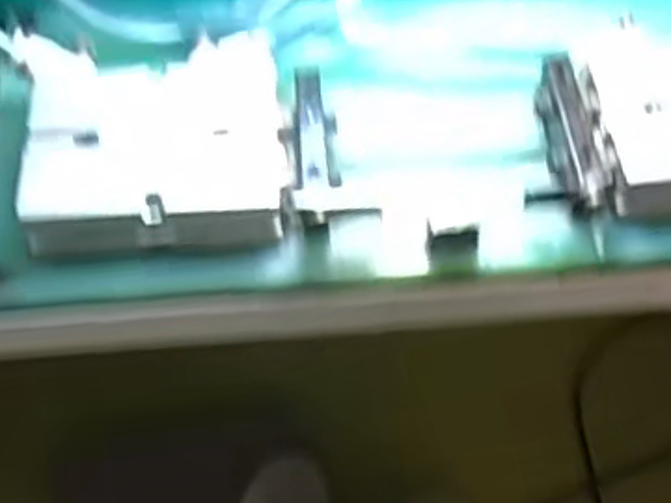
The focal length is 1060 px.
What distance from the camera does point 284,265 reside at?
319 millimetres

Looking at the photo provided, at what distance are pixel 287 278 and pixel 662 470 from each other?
82.3 cm

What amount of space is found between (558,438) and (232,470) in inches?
13.40

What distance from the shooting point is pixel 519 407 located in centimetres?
110.8

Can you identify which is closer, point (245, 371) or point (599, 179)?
point (599, 179)

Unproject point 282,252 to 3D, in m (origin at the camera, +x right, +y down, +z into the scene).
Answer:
(-0.016, 0.000, 0.322)

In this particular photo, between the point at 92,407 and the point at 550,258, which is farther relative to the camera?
the point at 92,407

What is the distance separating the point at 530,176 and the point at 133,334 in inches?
5.38

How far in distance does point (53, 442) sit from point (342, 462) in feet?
0.953

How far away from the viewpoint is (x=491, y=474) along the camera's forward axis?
3.587 feet

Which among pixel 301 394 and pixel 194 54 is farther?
pixel 301 394

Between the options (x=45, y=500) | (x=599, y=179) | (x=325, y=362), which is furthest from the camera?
(x=325, y=362)

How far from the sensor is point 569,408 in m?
1.090

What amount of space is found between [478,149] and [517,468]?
0.787m

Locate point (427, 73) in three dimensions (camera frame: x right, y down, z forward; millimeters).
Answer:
(33, -63, 374)

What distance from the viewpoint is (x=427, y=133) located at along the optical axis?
0.360m

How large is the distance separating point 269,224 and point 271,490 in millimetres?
693

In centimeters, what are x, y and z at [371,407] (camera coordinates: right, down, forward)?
(3.9, 16.7, 113.8)

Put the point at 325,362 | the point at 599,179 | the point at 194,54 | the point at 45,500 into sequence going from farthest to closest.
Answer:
the point at 325,362, the point at 45,500, the point at 194,54, the point at 599,179

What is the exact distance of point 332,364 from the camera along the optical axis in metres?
1.149

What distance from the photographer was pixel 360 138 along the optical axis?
356 millimetres

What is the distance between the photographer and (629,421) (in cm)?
105.9

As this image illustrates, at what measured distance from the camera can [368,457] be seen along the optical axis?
1.122m
